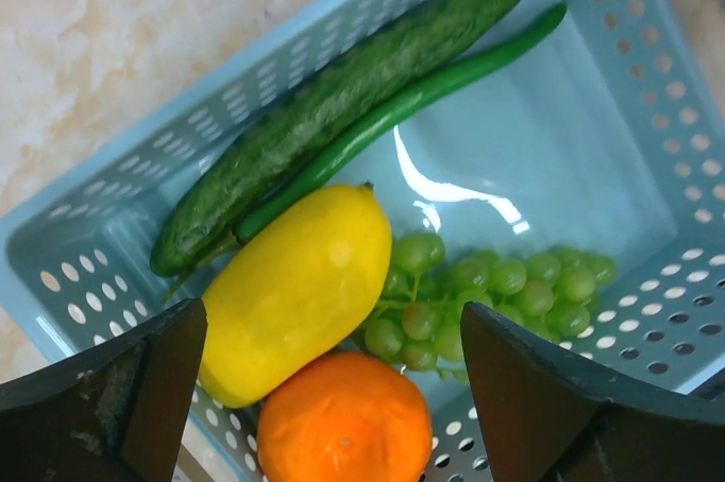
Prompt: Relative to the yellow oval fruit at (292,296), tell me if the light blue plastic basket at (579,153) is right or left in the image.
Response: Right.

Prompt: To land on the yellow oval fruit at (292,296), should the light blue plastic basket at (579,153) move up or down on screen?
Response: Down.

